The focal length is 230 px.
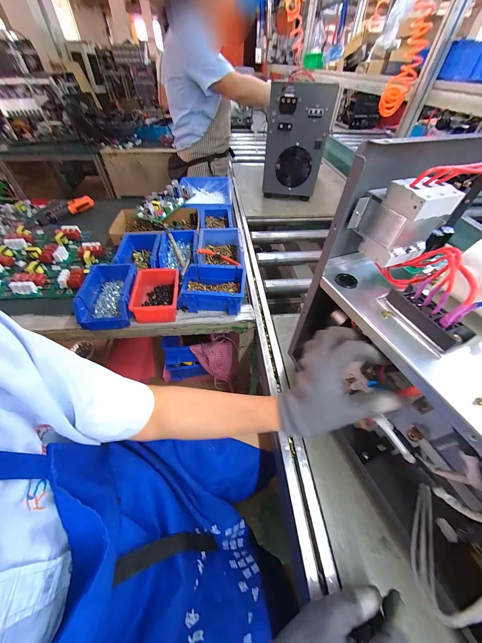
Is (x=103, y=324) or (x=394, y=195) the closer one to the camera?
(x=394, y=195)

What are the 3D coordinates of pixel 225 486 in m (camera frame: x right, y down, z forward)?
(-0.030, 0.322, 0.442)

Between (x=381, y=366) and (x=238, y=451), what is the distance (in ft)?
1.08

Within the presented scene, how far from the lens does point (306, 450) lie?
0.39 m

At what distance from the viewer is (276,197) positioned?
42.34 inches

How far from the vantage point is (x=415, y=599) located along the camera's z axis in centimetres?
28.1

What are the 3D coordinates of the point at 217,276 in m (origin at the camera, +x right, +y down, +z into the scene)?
(-0.060, -0.114, 0.573)

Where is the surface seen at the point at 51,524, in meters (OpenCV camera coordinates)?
(-0.162, 0.174, 0.195)

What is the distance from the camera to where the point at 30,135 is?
1561 millimetres

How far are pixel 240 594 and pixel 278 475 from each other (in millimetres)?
176

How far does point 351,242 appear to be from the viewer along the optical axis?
30.9 cm

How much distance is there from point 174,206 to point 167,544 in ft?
2.83

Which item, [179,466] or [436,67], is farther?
[436,67]

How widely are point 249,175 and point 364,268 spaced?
50.62 inches

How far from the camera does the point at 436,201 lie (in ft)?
0.69

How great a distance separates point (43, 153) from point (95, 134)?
0.38 meters

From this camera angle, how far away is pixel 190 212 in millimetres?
800

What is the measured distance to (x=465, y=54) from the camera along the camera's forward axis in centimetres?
69.0

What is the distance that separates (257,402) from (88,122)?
2.26m

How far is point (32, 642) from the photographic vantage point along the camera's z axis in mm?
179

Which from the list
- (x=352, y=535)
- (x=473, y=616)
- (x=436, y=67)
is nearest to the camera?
(x=473, y=616)

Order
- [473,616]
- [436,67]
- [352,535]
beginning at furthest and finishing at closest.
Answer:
1. [436,67]
2. [352,535]
3. [473,616]

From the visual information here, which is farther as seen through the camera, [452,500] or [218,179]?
[218,179]
